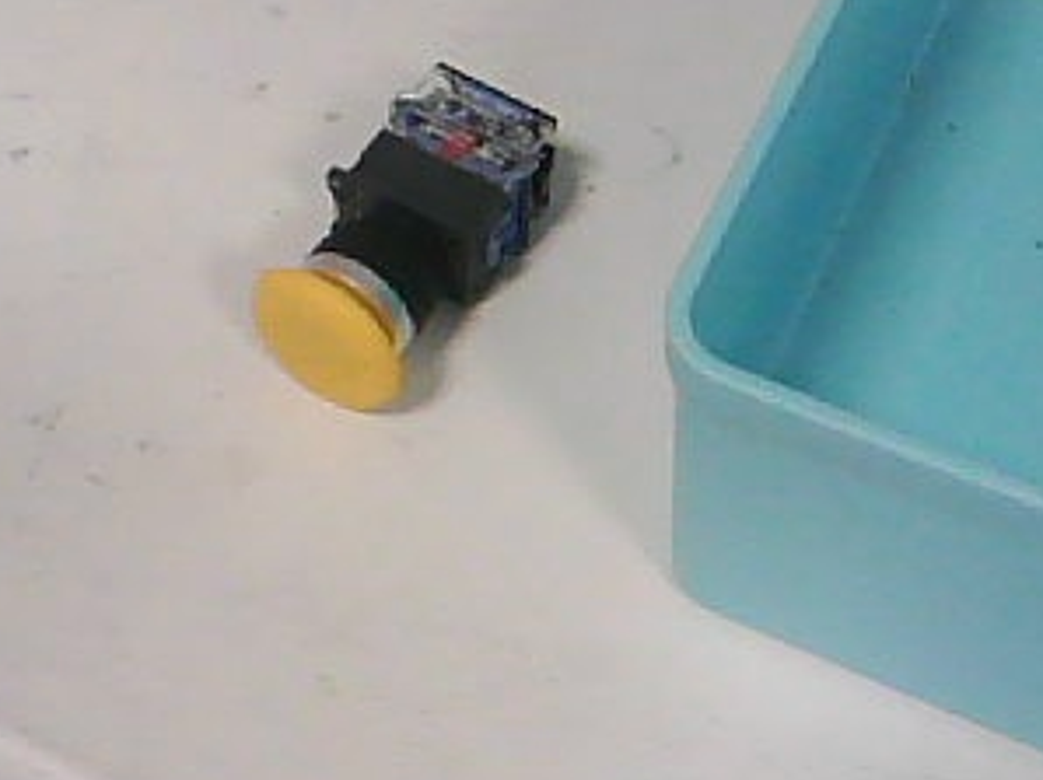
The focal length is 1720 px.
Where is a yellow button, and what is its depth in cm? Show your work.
Location: (330, 337)
Endpoints: (256, 283), (403, 390)
Size in pixels = √((403 − 256)² + (390 − 283)²) = 182 px
True size ≈ 3.9 cm
Distance from the camera = focal length × true size / size in pixels = 1720 × 3.9 / 182 = 36.9 cm
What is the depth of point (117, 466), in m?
0.384
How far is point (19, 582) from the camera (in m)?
0.371
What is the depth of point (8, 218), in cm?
41.0
